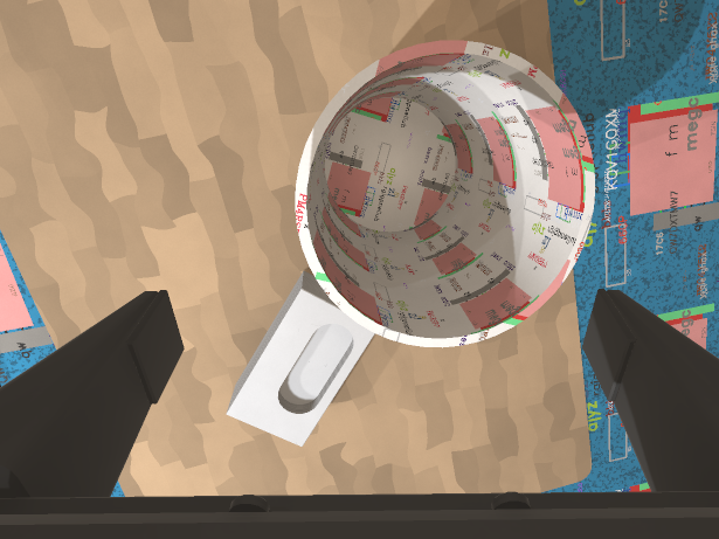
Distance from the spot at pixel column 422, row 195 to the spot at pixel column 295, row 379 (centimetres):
14.3 cm
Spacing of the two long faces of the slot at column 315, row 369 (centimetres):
2.6 cm
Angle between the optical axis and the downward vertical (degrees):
17 deg
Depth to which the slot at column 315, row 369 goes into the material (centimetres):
1.1 cm
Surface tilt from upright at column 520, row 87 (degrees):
2 deg
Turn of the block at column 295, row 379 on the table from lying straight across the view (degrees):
59 deg
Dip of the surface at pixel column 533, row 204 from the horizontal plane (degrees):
87 deg
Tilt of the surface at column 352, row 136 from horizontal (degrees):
0 deg
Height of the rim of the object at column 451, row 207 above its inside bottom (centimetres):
15.3 cm
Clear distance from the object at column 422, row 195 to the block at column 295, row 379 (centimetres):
4.0 cm
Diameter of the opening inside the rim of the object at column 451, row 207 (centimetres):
9.7 cm
